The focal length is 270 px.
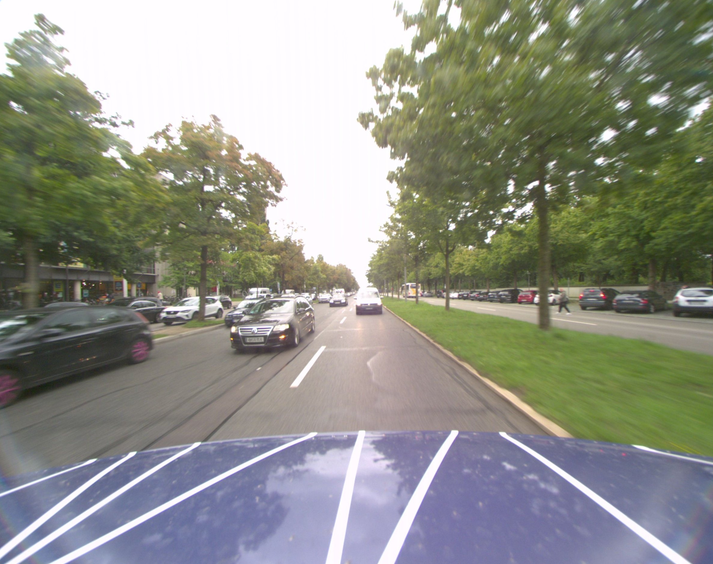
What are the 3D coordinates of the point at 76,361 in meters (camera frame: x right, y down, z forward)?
(-5.27, 1.51, 5.24)

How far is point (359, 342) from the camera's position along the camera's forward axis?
8802mm

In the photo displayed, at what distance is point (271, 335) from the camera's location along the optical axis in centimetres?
713

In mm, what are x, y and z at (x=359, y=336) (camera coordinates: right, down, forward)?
(129, 1998, 9991)

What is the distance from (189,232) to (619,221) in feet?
94.0

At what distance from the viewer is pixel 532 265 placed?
34.7 meters

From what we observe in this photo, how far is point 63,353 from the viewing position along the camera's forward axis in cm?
496

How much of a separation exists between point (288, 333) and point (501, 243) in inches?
1559

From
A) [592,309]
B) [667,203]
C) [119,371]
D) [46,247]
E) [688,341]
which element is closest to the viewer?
[119,371]

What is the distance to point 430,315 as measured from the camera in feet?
46.4

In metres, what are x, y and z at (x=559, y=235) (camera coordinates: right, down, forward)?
(20.93, -4.67, 28.03)

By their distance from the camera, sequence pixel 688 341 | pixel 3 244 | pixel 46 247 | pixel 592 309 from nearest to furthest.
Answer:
pixel 688 341, pixel 3 244, pixel 46 247, pixel 592 309

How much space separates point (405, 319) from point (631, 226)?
1880cm

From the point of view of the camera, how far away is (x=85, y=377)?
5.38 m

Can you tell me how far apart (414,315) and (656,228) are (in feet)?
54.3

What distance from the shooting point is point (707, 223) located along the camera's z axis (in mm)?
13087

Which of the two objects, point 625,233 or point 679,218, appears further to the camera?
point 625,233

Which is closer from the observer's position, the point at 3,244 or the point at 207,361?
the point at 207,361

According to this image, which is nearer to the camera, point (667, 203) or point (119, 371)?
point (119, 371)

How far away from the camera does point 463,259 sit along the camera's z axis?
53997 mm

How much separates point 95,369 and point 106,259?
784 inches

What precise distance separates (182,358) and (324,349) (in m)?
3.95

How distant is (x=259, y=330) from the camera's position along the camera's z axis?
7.11 meters
